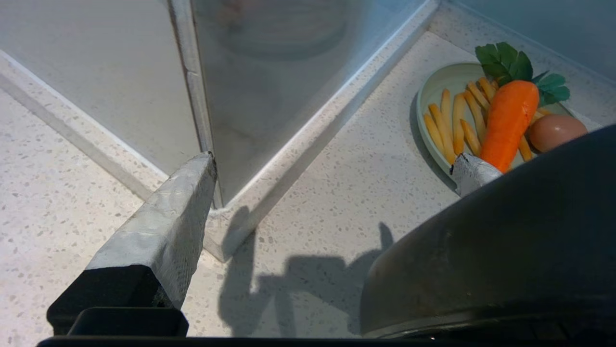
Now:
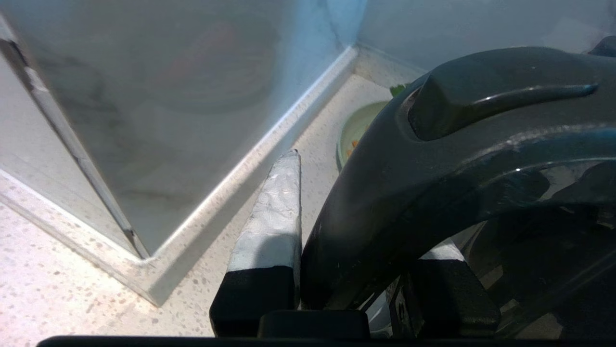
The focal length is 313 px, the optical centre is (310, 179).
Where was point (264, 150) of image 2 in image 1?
[340, 102]
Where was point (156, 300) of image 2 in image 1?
[223, 254]
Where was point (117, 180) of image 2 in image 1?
[220, 105]
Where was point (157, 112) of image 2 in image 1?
[276, 22]
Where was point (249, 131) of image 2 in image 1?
[332, 77]
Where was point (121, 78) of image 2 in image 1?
out of view
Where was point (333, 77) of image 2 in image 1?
[413, 30]
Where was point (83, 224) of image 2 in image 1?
[149, 164]
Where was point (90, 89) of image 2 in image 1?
out of view
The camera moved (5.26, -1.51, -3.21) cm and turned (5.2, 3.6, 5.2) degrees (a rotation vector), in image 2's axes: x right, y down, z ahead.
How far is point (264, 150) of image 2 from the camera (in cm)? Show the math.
Same point in image 1: (340, 102)
Lens distortion: small
Without the rotation = (340, 102) rotated by (-5.2, -3.6, -5.2) degrees = (314, 130)
Shift in x = 314 - 264 = 50 px
Pixels from centre = 314 - 310 = 4 px
Depth = (focal length · move right - pixels from centre · move ahead) / shift = (313 · 5.26 - 4 · (-3.21)) / 50 = (1646.38 - (-12.84)) / 50 = 1659.22 / 50 = 33.2 cm
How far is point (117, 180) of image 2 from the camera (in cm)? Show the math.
Same point in image 1: (220, 105)
Lens distortion: small
Without the rotation = (220, 105) rotated by (-5.2, -3.6, -5.2) degrees = (195, 143)
Shift in x = 195 - 117 = 78 px
Pixels from centre = 195 - 310 = -115 px
Depth = (focal length · move right - pixels from centre · move ahead) / shift = (313 · 5.26 - (-115) · (-3.21)) / 78 = (1646.38 - 369.15) / 78 = 1277.23 / 78 = 16.4 cm
